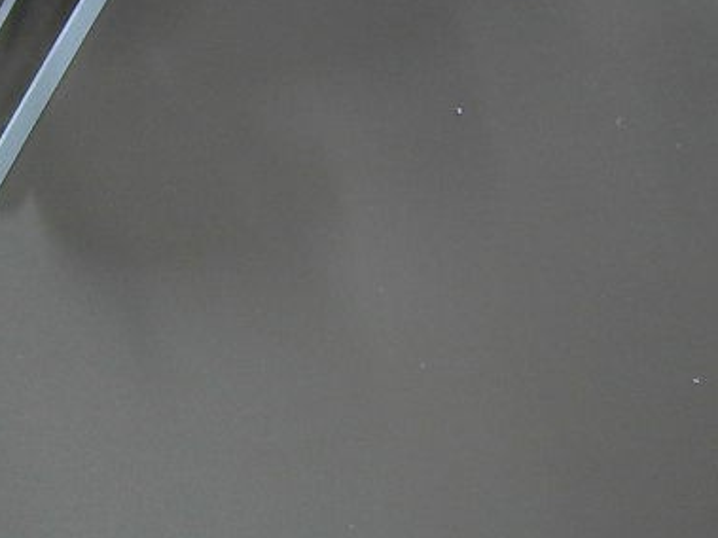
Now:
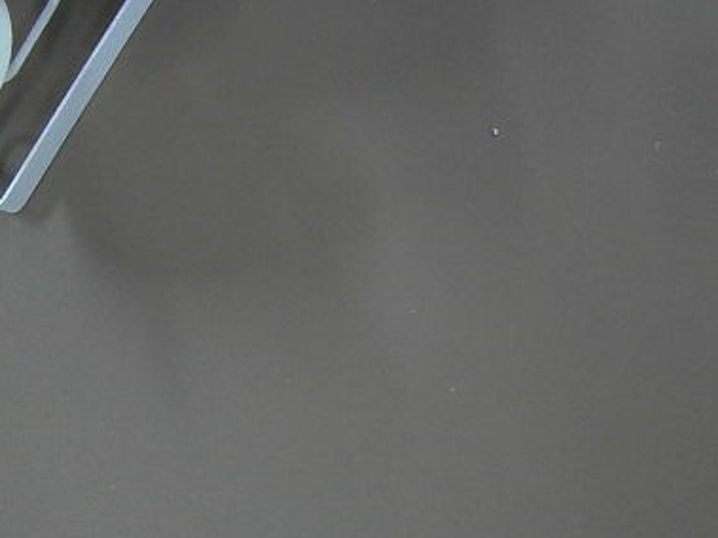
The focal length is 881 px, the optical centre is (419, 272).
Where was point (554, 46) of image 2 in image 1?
[516, 22]
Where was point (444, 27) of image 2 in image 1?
[408, 5]
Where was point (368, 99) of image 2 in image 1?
[335, 79]
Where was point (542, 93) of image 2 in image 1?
[507, 69]
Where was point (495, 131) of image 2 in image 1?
[461, 108]
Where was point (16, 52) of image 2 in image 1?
out of view
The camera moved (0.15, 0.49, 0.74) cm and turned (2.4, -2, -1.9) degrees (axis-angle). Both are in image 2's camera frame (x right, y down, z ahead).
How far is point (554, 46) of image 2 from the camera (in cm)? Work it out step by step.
In image 1: (516, 22)
Lens distortion: small
Without the rotation = (516, 22) rotated by (-2.4, 2, 1.9) degrees = (554, 64)
Shift in y = 64 - 46 = 18 px
Pixels from centre = 64 - 272 = -208 px
Depth = (focal length × move down - pixels from centre × move ahead) / shift = (881 × 0.49 - (-208) × 0.74) / 18 = (431.69 - (-153.92)) / 18 = 585.61 / 18 = 32.5 cm
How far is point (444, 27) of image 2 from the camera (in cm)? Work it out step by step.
In image 1: (408, 5)
Lens distortion: small
Without the rotation = (408, 5) rotated by (-2.4, 2, 1.9) degrees = (447, 45)
Shift in y = 45 - 27 = 18 px
Pixels from centre = 45 - 272 = -227 px
Depth = (focal length × move down - pixels from centre × move ahead) / shift = (881 × 0.49 - (-227) × 0.74) / 18 = (431.69 - (-167.98)) / 18 = 599.67 / 18 = 33.3 cm
